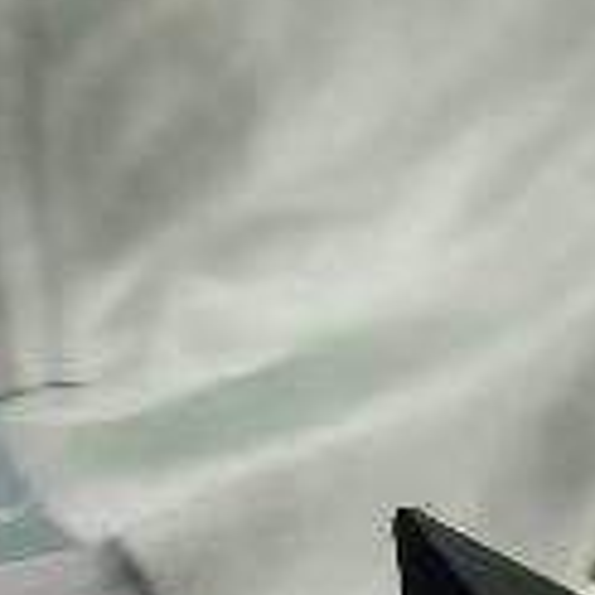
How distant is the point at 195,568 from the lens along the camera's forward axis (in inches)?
10.59

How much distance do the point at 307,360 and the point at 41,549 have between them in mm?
66

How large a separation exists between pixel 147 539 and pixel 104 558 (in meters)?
0.011

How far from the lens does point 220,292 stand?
0.628ft

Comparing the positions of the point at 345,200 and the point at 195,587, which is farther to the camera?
the point at 195,587

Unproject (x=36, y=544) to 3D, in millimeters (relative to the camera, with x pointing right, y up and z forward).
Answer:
(-52, -49, 225)

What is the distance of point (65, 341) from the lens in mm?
178

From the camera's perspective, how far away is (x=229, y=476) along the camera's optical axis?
0.244 meters

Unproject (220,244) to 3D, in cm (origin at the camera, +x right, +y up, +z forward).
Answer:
(-1.2, 0.8, 18.2)

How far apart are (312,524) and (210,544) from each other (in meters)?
0.033

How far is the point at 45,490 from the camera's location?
0.208 m

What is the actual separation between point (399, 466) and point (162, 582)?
0.066 metres

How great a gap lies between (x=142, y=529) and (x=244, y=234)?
0.086 meters

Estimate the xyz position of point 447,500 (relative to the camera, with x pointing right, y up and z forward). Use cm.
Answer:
(4.1, -5.6, 32.5)

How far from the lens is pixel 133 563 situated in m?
0.253

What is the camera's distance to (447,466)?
1.009 feet

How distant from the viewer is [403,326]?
0.236m

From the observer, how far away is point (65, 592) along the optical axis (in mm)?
247

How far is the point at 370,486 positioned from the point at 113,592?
0.069 meters
